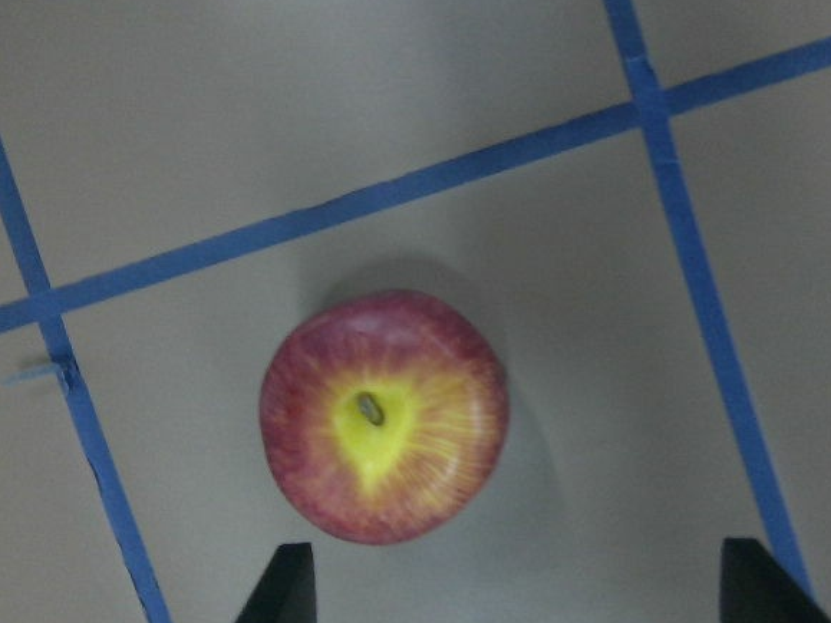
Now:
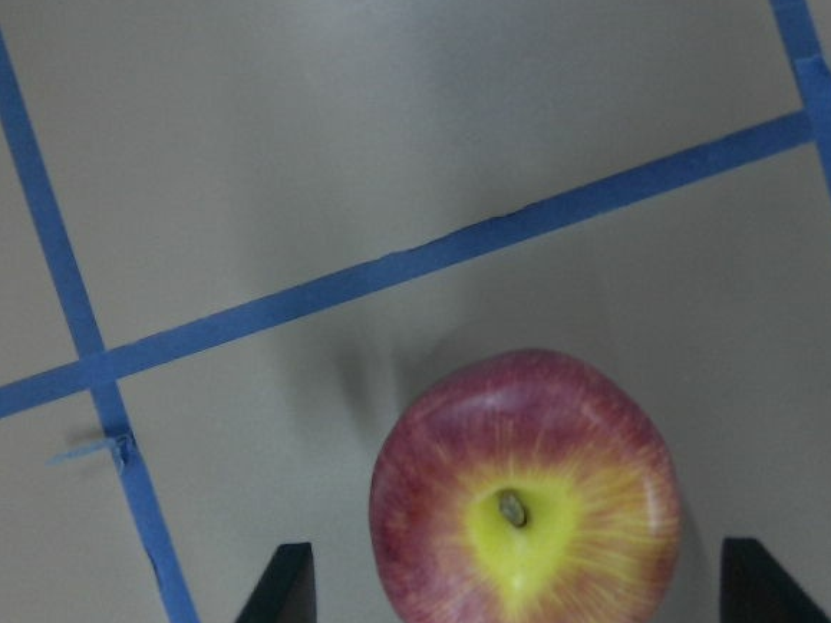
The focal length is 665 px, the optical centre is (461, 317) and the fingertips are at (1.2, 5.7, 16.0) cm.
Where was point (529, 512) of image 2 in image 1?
[383, 412]
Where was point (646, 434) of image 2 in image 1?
[474, 351]
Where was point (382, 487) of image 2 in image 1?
[268, 391]
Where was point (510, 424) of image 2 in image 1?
[365, 341]
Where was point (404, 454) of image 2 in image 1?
[284, 364]
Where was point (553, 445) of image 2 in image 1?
[397, 357]
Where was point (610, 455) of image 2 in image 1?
[440, 365]
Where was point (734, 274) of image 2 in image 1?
[574, 235]
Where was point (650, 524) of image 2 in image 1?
[470, 418]
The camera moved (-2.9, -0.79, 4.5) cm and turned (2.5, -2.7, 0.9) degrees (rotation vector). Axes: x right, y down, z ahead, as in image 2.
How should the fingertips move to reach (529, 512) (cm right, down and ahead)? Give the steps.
Same point in image 1: (383, 412)
Lens distortion: small
Without the rotation = (383, 412) rotated by (-2.5, 2.7, -0.9) degrees = (416, 442)
Shift in x = 416 − 529 = -113 px
Pixels from centre = 416 − 461 = -45 px
Depth = (focal length × move right − pixels from centre × move ahead) / shift = (665 × (-2.9) − (-45) × 4.5) / (-113) = (-1928.5 − (-202.5)) / (-113) = -1726 / (-113) = 15.3 cm
Right of the camera = (x − centre x) × depth / focal length = (529 − 461) × 15.3 / 665 = 1.6 cm
Down from the camera = (y − centre y) × depth / focal length = (512 − 317) × 15.3 / 665 = 4.5 cm
From the fingertips = (right, down, depth) − fingertips = (1.6, 4.5, 15.3) − (1.2, 5.7, 16.0) = (0.4, -1.2, -0.7) cm
Between the fingers? maybe
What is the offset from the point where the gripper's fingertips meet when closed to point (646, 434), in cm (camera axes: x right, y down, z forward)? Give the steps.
Same point in image 1: (474, 351)
Lens distortion: small
Without the rotation = (474, 351) rotated by (-2.5, 2.7, -0.9) degrees = (506, 380)
Shift in x = 506 − 646 = -140 px
Pixels from centre = 506 − 461 = 45 px
Depth = (focal length × move right − pixels from centre × move ahead) / shift = (665 × (-2.9) − 45 × 4.5) / (-140) = (-1928.5 − 202.5) / (-140) = -2131 / (-140) = 15.2 cm
Right of the camera = (x − centre x) × depth / focal length = (646 − 461) × 15.2 / 665 = 4.2 cm
Down from the camera = (y − centre y) × depth / focal length = (434 − 317) × 15.2 / 665 = 2.7 cm
From the fingertips = (right, down, depth) − fingertips = (4.2, 2.7, 15.2) − (1.2, 5.7, 16.0) = (3.0, -3.0, -0.8) cm
Between the fingers? no
